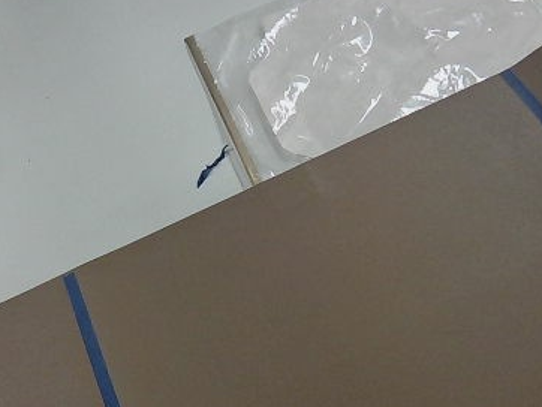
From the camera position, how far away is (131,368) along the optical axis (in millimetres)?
511

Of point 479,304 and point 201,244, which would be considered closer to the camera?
point 479,304

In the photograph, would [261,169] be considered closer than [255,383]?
No

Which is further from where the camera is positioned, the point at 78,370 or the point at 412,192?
the point at 412,192

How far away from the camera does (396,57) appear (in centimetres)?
77.1

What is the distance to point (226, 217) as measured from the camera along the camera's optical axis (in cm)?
56.8

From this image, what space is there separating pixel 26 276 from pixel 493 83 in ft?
1.56

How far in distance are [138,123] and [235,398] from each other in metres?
0.38

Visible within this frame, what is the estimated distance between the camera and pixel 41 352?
530mm

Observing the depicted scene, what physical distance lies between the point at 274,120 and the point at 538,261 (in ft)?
1.09

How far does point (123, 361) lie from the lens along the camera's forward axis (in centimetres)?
51.5

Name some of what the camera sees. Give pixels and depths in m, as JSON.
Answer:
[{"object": "plastic bag", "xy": [388, 48], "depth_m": 0.779}]

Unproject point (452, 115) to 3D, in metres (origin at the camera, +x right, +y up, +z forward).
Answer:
(0.153, 0.073, 0.588)

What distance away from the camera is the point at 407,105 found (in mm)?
733

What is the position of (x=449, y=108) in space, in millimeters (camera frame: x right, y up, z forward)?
(151, 80, 592)

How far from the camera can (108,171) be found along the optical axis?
29.26 inches

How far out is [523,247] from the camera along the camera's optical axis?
0.52 m

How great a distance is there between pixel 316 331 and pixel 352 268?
0.188 feet
